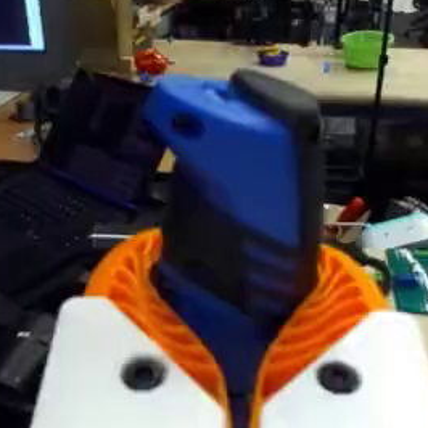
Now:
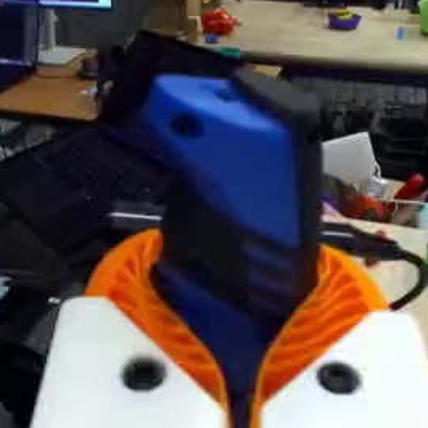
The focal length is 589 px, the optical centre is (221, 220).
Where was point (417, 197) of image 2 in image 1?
[358, 219]
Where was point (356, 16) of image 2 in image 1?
[284, 53]
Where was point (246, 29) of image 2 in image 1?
[179, 68]
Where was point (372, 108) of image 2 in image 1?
hidden
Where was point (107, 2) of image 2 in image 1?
[39, 45]
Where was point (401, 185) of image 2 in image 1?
[342, 209]
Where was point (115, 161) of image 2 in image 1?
[60, 200]
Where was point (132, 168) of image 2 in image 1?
[79, 205]
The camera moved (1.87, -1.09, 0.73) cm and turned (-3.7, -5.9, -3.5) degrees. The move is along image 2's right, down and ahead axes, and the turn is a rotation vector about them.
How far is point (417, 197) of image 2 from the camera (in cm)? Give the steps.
In image 1: (358, 219)
Lens distortion: small
Corrected for the turn = (358, 219) rotated by (3.7, 5.9, 3.5) degrees = (425, 191)
Parallax in x = 425 - 417 = 8 px, too small to triangulate
Depth by eye ≈ 108.7 cm
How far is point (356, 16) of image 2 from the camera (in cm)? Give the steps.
In image 1: (284, 53)
Lens distortion: small
Corrected for the turn = (284, 53) rotated by (3.7, 5.9, 3.5) degrees = (360, 14)
Parallax in x = 360 - 356 = 4 px, too small to triangulate
Depth by eye ≈ 235.5 cm
